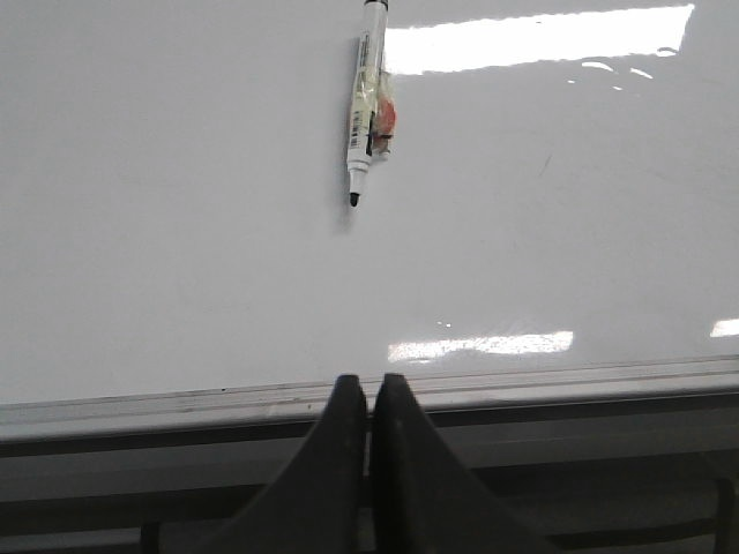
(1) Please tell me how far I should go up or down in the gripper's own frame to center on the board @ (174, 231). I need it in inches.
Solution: It's 1.4 inches down.
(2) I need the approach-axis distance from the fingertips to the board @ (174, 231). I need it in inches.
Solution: Roughly 8.9 inches ahead of the tips.
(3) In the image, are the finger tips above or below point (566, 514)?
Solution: The finger tips appear above point (566, 514) in the image.
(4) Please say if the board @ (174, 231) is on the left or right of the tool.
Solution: Hmm, left.
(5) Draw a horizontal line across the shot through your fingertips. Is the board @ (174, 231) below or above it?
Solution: The board @ (174, 231) appears above the fingertips in the shot.
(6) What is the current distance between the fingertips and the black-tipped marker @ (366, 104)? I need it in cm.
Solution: 25.8 centimeters in a straight line.
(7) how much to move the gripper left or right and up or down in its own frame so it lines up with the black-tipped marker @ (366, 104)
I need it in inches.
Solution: You'd move 0.1 inches right and 1.4 inches up.
